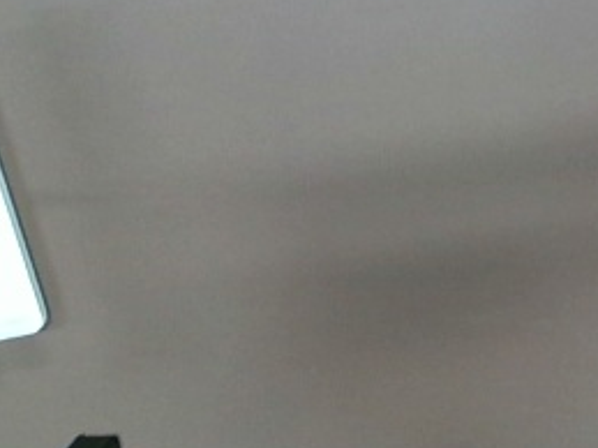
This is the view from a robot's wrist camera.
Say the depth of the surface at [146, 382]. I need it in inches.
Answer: Approximately 26.9in.
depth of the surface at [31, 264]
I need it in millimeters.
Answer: Approximately 664mm.
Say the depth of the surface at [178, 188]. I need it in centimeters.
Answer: Approximately 62.7cm.
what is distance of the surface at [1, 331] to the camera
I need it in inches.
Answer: Approximately 26.9in.
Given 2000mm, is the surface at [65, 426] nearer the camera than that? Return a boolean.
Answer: True
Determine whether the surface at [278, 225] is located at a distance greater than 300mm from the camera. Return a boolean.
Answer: True
